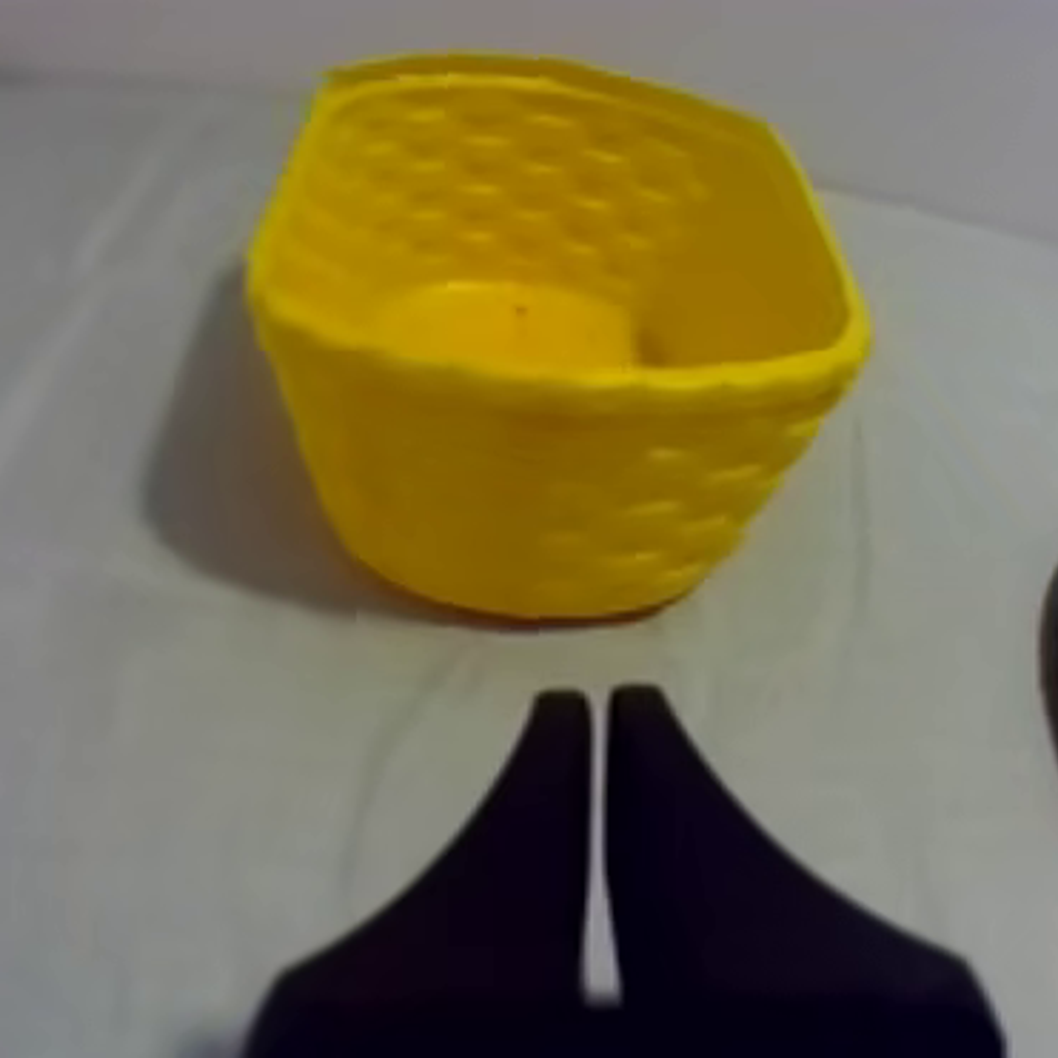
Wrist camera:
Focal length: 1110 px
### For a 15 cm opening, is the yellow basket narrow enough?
No

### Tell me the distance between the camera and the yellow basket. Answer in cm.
49.8

